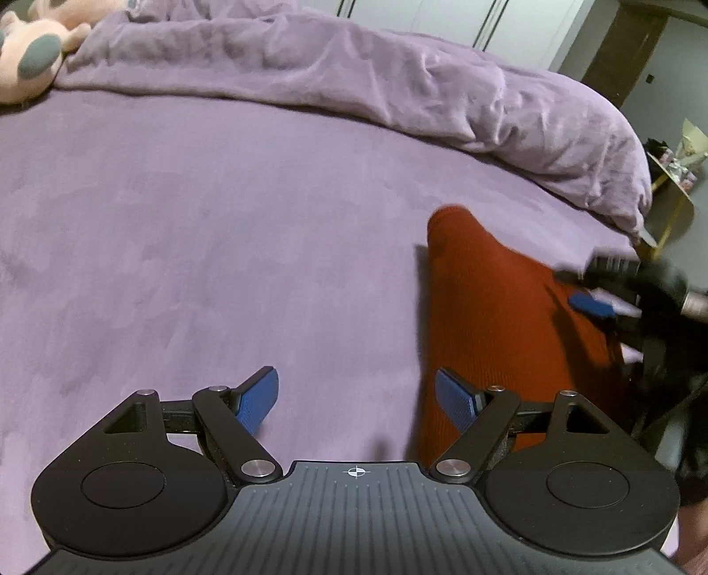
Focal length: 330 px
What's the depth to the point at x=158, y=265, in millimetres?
about 239 millimetres
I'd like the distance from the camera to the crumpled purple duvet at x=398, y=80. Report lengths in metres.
about 0.485 metres
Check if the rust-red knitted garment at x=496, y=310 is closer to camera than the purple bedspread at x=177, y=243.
yep
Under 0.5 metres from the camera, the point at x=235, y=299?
yep
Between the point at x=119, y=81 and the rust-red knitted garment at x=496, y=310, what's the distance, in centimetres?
about 71.2 centimetres
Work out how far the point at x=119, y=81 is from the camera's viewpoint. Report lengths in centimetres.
about 40.9 centimetres
